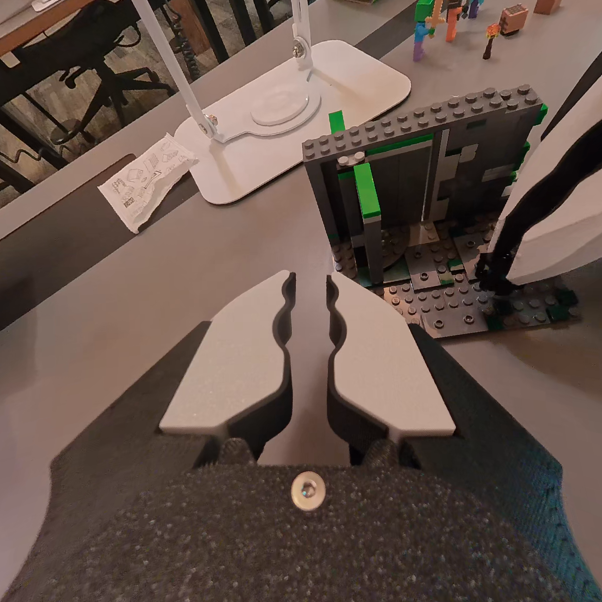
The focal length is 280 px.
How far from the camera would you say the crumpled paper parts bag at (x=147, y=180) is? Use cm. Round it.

about 30 cm

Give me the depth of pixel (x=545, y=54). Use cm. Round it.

about 23 cm

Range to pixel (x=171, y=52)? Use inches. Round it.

about 9 in

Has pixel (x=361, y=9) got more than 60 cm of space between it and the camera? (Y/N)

N

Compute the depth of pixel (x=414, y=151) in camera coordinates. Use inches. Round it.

about 6 in

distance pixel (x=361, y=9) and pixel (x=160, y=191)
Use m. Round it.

about 0.35 m

